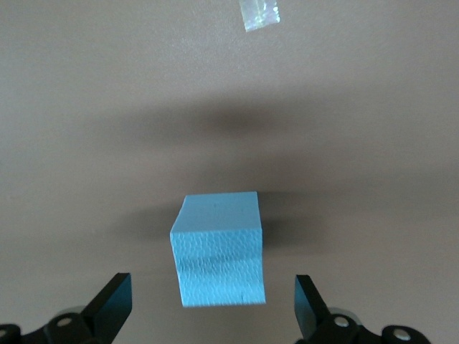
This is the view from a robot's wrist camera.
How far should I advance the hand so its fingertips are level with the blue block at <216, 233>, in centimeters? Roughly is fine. About 1 cm.
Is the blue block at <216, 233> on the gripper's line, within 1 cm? no
